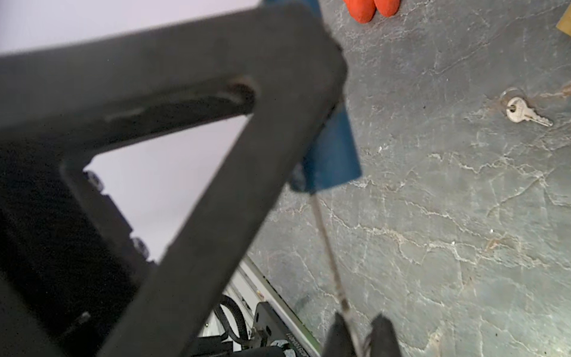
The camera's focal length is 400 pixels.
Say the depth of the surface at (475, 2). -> around 271 mm
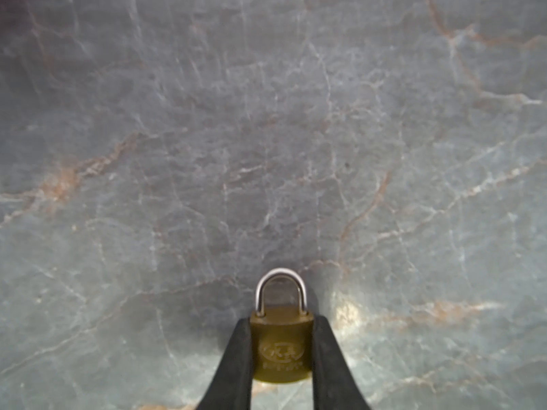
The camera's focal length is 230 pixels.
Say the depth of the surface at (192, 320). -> around 99 mm
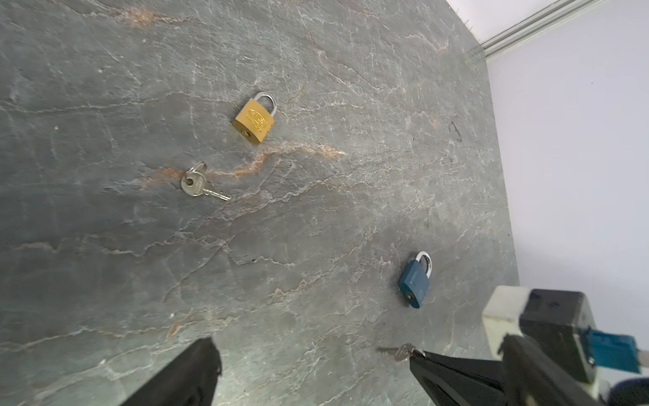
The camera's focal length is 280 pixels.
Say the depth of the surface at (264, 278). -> around 222 mm
